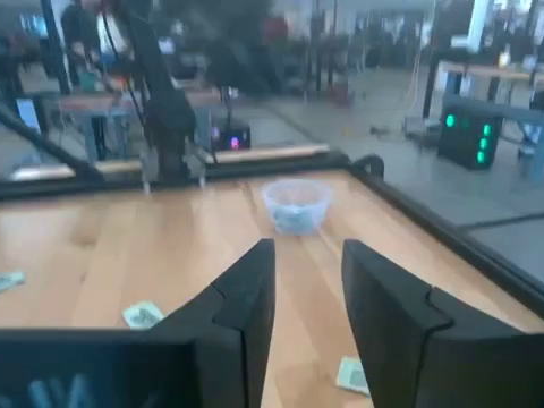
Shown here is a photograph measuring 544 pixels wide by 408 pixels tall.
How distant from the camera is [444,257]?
0.489 metres

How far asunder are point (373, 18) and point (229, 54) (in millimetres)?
4853

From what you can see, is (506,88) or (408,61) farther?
(408,61)

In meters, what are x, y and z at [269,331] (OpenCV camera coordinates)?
(-0.001, 0.031, 0.091)

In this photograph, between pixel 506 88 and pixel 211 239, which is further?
pixel 506 88

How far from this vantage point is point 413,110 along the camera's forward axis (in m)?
4.678

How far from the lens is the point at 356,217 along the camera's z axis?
60.6 cm

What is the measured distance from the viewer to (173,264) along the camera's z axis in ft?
1.583

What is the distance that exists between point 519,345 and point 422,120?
491.7cm

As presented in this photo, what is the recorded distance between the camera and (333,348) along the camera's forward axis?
1.144 ft

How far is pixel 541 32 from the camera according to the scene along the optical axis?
10.246 ft

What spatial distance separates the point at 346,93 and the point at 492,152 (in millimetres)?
2004

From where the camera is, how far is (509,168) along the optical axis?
3.601 meters

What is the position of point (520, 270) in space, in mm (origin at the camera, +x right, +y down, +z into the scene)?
(300, 80, 438)

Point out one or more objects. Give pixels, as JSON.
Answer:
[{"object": "clear cup", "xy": [297, 206]}]

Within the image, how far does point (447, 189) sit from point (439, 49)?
1805 millimetres

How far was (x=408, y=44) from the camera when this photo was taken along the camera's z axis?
4630 mm

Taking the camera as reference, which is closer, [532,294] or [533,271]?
[532,294]
